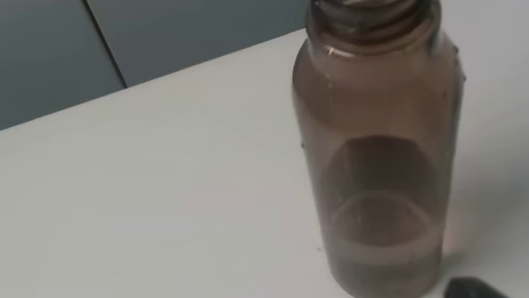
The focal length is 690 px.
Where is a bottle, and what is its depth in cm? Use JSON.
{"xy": [379, 150], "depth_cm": 27.1}
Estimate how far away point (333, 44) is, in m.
0.246
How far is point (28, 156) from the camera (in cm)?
50.4
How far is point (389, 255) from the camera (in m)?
0.332
